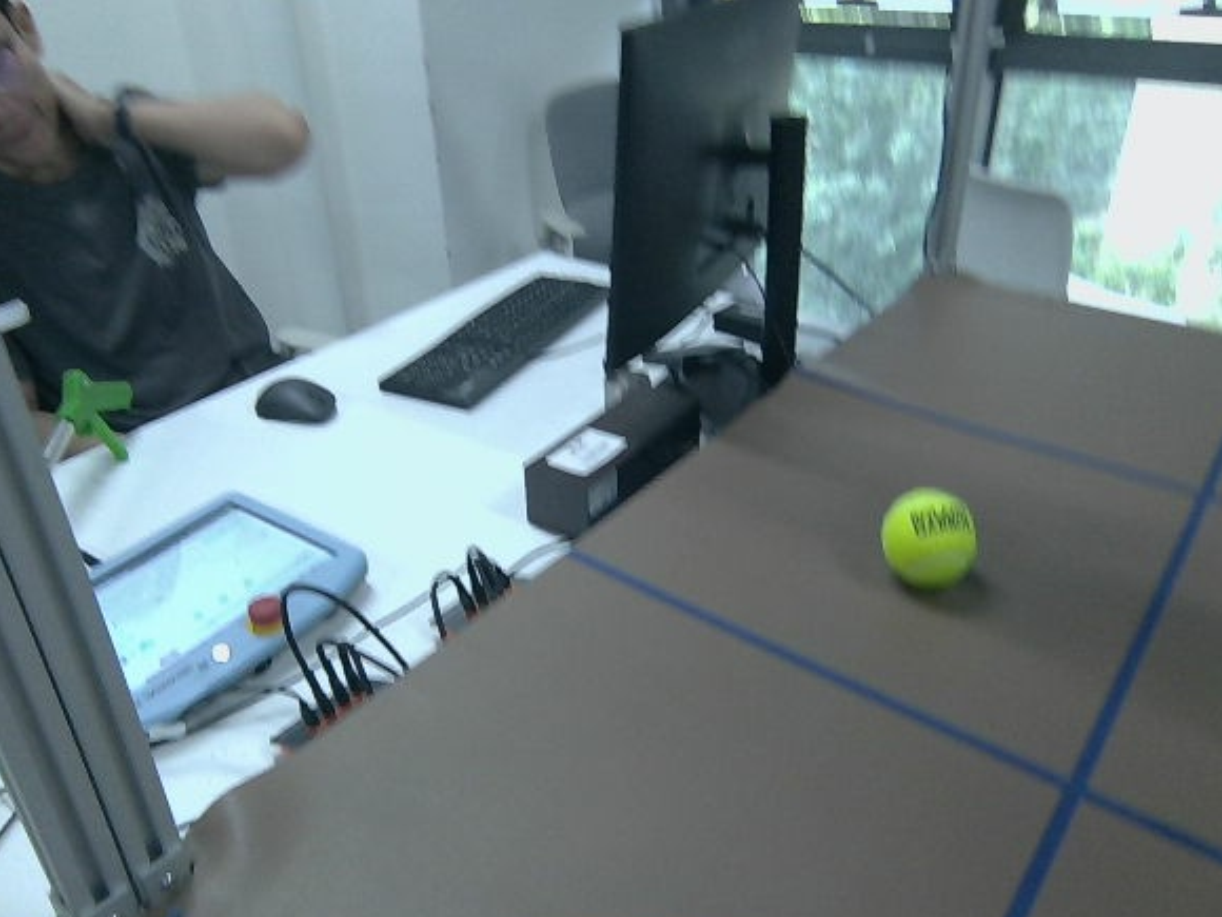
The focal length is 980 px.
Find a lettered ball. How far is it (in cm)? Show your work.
Location: (928, 530)
Edge pixels: (929, 488), (929, 589)
Size in the image = 589 − 488 = 101 px
Real size ≈ 7.7 cm
Distance from the camera = focal length × real size / size in the image = 980 × 7.7 / 101 = 74.7 cm
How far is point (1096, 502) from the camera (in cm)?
84.9
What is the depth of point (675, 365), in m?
1.234
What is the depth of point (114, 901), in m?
0.515
